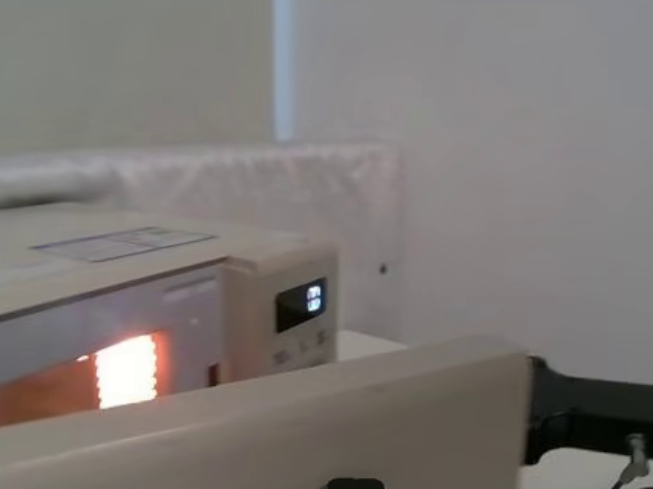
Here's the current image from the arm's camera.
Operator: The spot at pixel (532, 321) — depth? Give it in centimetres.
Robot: The spot at pixel (532, 321) sits about 92.8 cm away.
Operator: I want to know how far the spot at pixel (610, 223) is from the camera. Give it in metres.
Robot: Roughly 0.849 m.
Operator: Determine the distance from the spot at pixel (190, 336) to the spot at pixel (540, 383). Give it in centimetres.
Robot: The distance is about 21.1 cm.
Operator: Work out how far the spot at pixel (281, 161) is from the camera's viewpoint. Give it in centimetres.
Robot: Somewhere near 79.2 cm.
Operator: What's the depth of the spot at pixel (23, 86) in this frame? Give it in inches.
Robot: Estimated at 26.1 in.
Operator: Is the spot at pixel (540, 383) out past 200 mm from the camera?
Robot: yes
